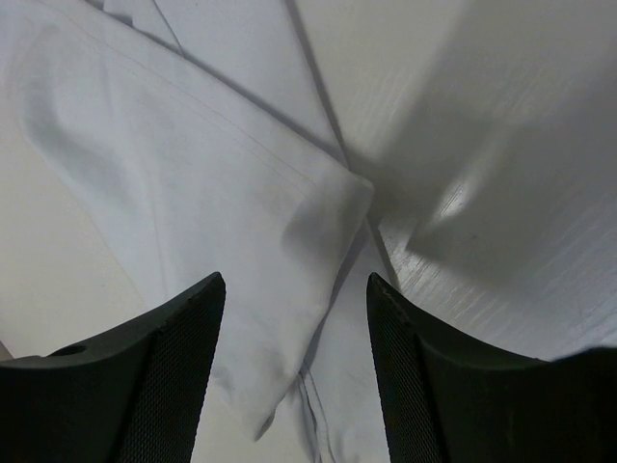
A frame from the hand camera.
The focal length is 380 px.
how much distance between gripper fingers and the white fabric at pixel column 194, row 183
3.7 inches.
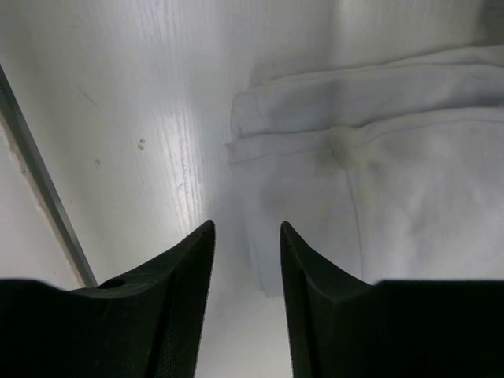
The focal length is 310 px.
how much distance between gripper fingers and the cloth at pixel column 392, row 190
3.9 inches.
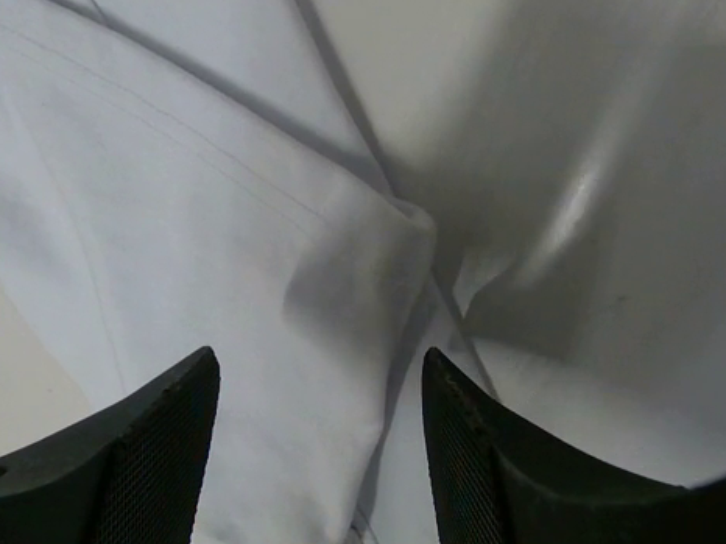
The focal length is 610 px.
how much distance between gripper fingers and the white fabric at pixel column 151, row 225
3.4 inches.
